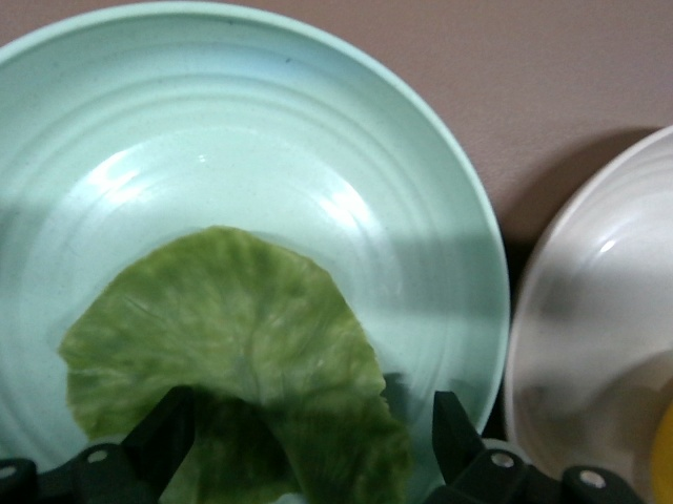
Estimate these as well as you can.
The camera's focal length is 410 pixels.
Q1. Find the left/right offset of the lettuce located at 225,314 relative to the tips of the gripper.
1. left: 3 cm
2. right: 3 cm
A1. 1. left: 3 cm

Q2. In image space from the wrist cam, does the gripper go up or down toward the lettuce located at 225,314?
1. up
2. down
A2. 1. up

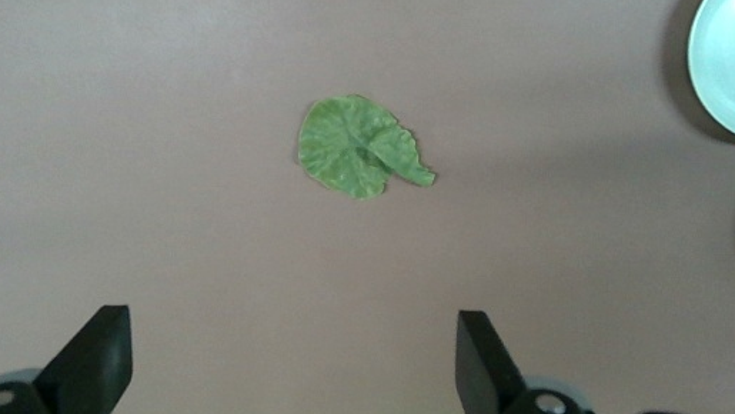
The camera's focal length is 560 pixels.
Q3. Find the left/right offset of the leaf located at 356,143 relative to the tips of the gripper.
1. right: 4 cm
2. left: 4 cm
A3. 1. right: 4 cm

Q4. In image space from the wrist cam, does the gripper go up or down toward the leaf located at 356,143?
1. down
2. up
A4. 2. up

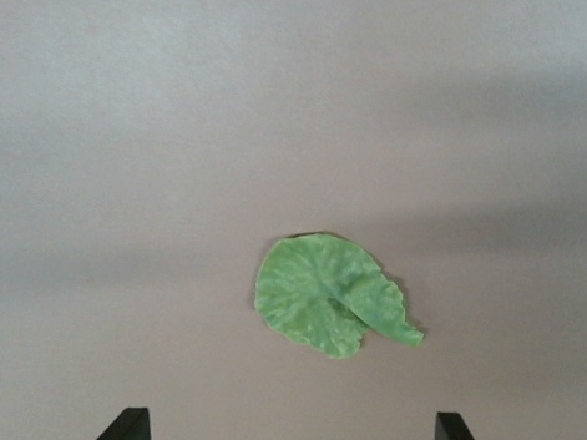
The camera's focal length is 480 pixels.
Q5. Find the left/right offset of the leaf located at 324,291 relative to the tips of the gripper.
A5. Right: 1 cm.

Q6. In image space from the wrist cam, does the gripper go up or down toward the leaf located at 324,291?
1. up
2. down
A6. 1. up

